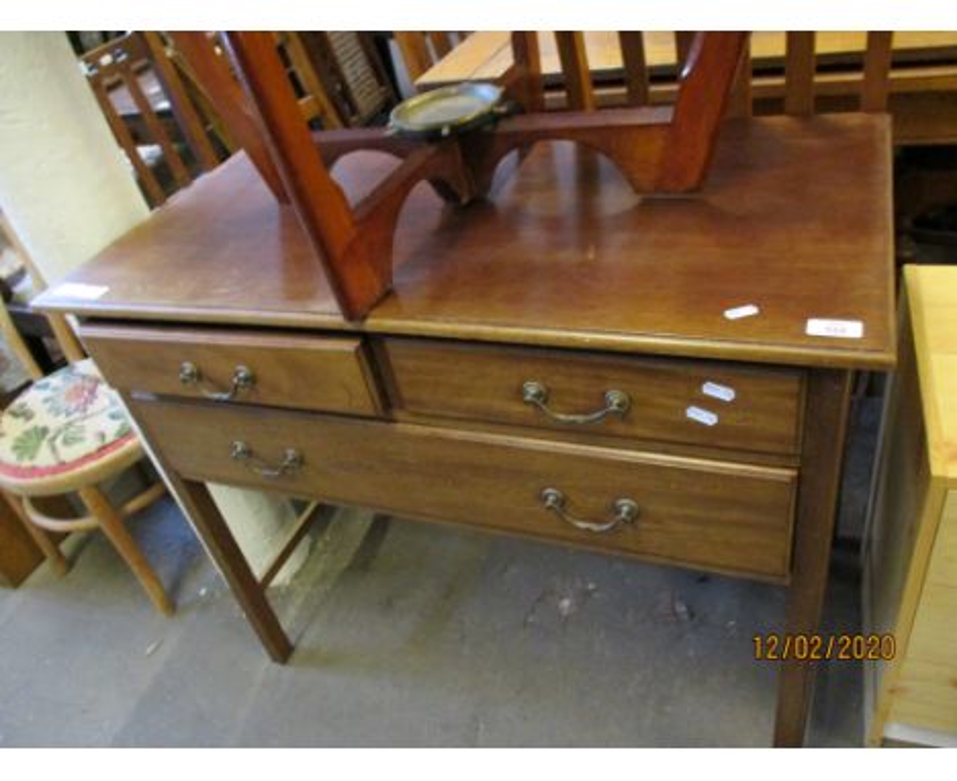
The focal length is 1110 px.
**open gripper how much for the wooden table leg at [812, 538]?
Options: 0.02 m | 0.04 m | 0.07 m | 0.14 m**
0.04 m

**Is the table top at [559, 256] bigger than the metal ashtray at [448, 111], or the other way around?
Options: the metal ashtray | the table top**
the table top

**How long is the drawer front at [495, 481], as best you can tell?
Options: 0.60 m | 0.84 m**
0.84 m

